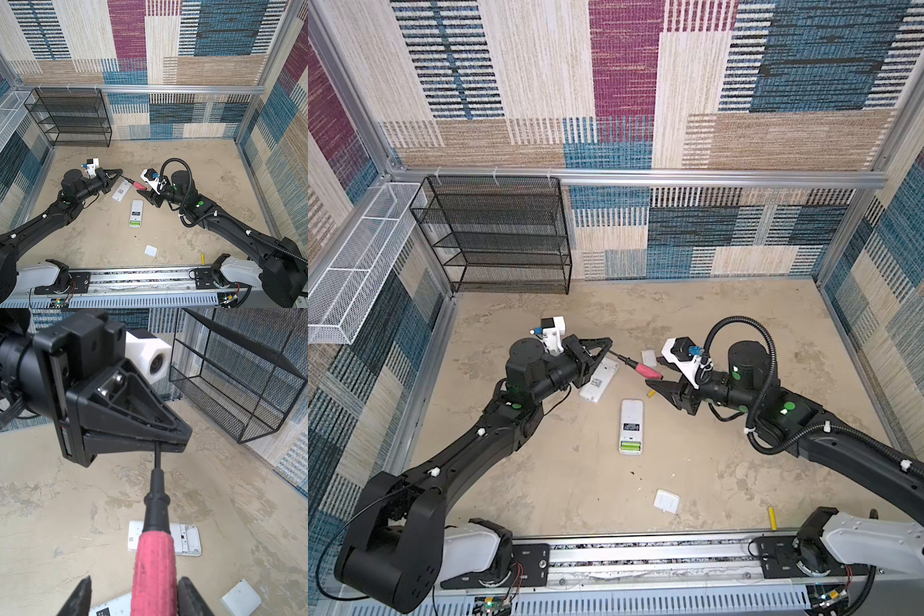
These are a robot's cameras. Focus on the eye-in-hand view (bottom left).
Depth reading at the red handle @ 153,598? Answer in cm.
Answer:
About 8.0cm.
